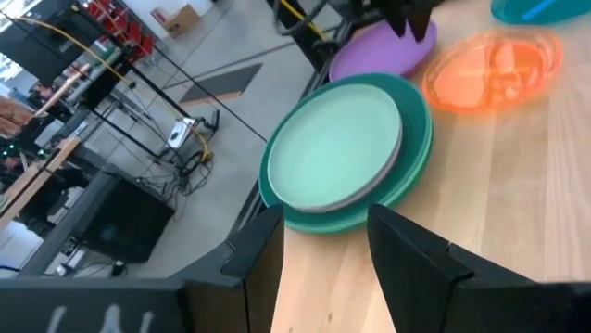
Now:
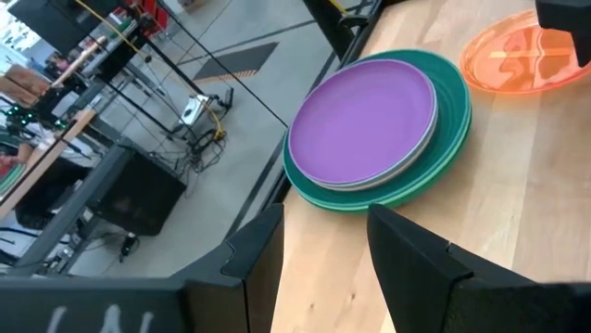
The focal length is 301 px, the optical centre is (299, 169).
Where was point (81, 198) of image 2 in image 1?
[66, 229]
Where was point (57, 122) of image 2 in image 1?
[40, 152]
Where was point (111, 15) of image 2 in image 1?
[96, 42]
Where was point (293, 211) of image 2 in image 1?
hidden
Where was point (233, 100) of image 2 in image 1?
[220, 122]
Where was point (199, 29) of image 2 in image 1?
[185, 53]
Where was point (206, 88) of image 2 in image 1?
[192, 111]
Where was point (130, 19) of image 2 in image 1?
[114, 46]
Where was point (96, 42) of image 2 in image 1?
[79, 71]
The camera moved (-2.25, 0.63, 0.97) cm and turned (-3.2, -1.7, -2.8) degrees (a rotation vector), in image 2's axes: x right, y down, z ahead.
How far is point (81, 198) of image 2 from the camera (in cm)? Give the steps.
Same point in image 1: (66, 229)
Lens distortion: small
Corrected for the turn = (66, 229) rotated by (3.2, 1.7, 2.8) degrees = (80, 200)
Parallax in y = 200 - 198 = 2 px, too small to triangulate
Depth by eye: about 210.7 cm
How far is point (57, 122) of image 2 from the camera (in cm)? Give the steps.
Same point in image 1: (40, 152)
Lens distortion: small
Corrected for the turn = (40, 152) rotated by (3.2, 1.7, 2.8) degrees = (55, 123)
Parallax in x = 55 - 57 = -2 px, too small to triangulate
Depth by eye: about 198.8 cm
